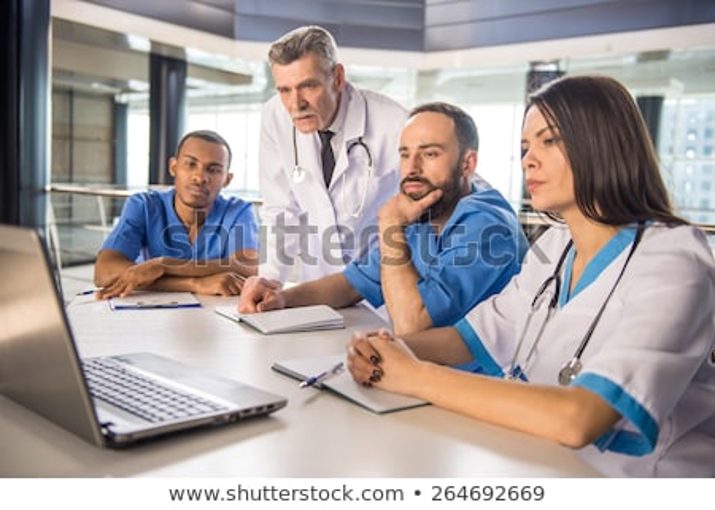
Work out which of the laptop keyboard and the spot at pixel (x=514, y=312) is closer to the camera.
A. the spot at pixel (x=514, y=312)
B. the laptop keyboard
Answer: B
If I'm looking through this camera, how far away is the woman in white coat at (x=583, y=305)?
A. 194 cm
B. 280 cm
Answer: A
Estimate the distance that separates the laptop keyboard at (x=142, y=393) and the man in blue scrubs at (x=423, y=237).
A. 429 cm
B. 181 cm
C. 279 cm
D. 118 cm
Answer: D
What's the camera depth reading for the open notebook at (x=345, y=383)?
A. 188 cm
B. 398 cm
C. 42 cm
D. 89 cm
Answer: A
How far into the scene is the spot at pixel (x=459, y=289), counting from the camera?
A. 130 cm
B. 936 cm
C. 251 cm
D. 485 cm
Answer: C
